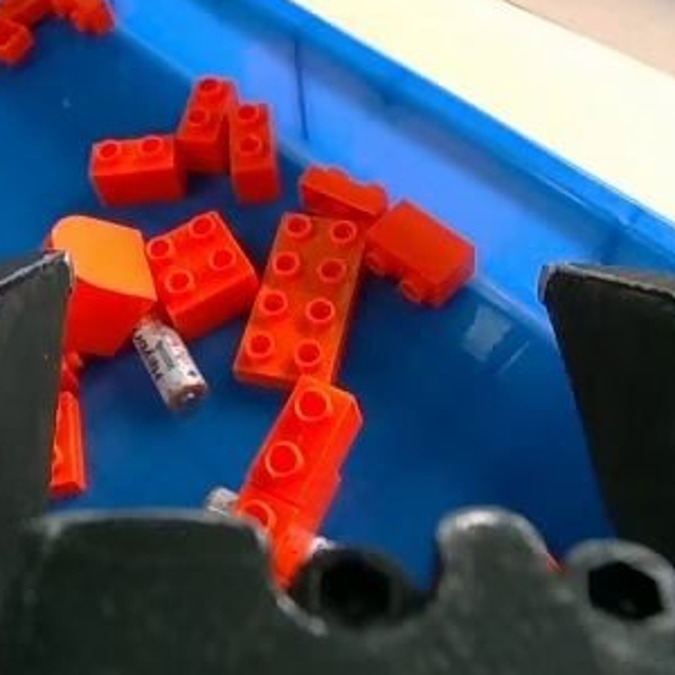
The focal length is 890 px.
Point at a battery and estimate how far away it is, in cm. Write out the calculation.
Location: (176, 376)
Endpoints: (145, 320), (193, 406)
Size in the image = √((193 - 145)² + (406 - 320)²) = 98 px
Real size ≈ 2.9 cm
Distance = focal length × real size / size in the image = 890 × 2.9 / 98 = 26.3 cm
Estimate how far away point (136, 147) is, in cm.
29.3
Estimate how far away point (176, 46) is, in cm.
32.6
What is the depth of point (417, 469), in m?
0.230
